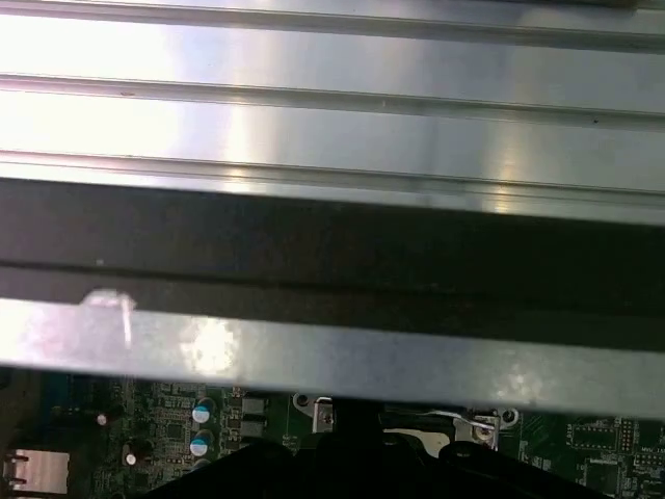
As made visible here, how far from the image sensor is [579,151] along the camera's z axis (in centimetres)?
20.8

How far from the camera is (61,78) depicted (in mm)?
207

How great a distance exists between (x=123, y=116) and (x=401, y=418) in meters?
0.200

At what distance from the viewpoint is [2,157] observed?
0.686ft

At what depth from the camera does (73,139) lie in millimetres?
206

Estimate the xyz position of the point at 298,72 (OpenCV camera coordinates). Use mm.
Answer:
(-17, -93, 210)

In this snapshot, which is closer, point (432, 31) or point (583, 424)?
point (583, 424)

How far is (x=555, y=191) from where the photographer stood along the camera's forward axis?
21.0cm

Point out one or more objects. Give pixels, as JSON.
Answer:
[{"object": "case wall", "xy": [333, 352]}]

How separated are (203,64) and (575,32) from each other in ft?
0.625

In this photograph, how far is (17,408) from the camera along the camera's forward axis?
0.168 m

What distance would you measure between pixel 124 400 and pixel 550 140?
246 mm

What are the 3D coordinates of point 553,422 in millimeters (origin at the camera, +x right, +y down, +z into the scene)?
(102, 78, 188)

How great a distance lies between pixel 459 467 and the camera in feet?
0.348

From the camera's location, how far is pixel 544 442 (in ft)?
0.618

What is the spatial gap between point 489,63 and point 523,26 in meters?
0.025
